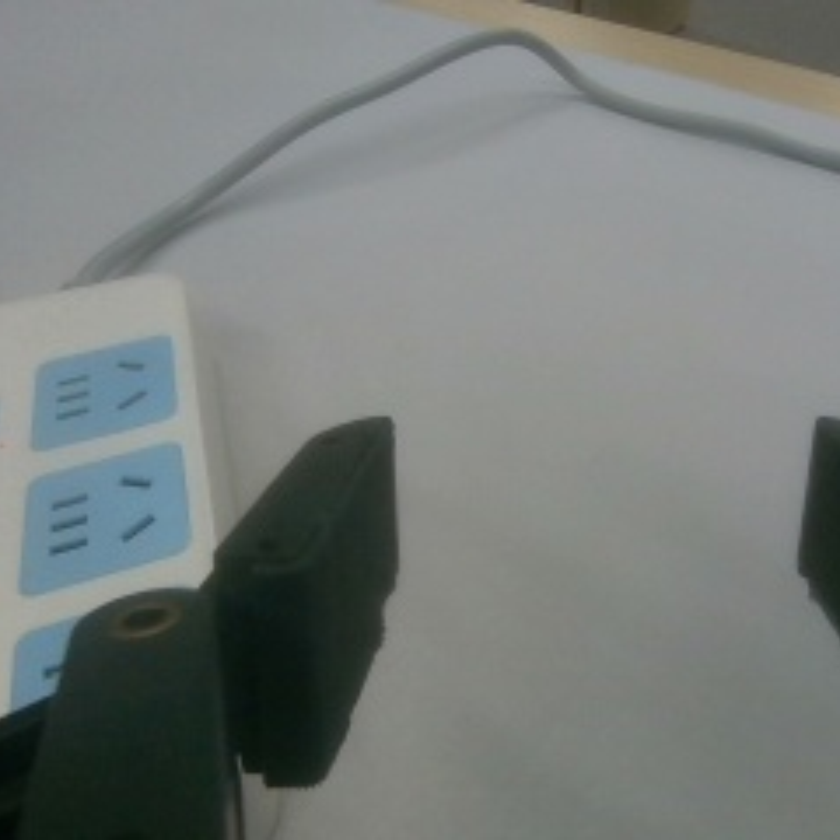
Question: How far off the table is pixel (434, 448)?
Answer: 0.0 centimeters

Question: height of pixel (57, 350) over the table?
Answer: 2.9 centimeters

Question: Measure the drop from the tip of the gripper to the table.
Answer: 8.2 centimeters

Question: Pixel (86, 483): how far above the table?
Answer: 3.0 centimeters

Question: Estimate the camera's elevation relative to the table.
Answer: 16.9 centimeters

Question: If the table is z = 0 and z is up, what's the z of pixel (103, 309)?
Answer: 2.9 centimeters

